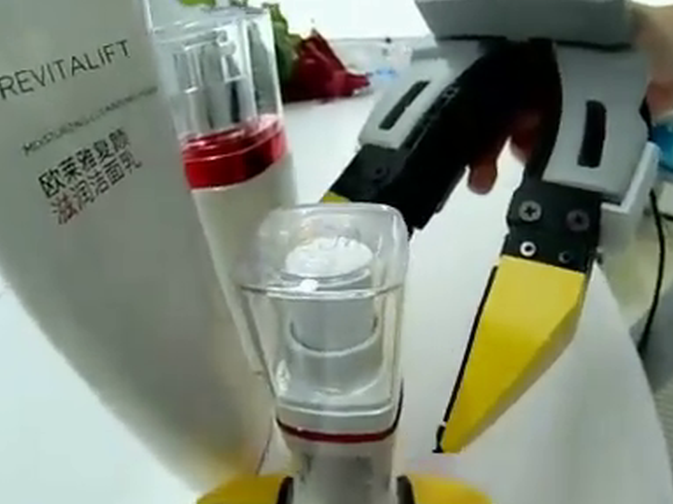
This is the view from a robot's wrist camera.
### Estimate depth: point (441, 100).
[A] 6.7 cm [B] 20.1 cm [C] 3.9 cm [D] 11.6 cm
D

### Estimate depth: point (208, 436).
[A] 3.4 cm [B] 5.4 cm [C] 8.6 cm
C

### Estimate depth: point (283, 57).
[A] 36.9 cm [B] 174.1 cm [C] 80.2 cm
C

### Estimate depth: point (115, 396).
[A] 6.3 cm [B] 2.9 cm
A

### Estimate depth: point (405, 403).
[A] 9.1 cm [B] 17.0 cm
B

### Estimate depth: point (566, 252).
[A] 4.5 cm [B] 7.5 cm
B

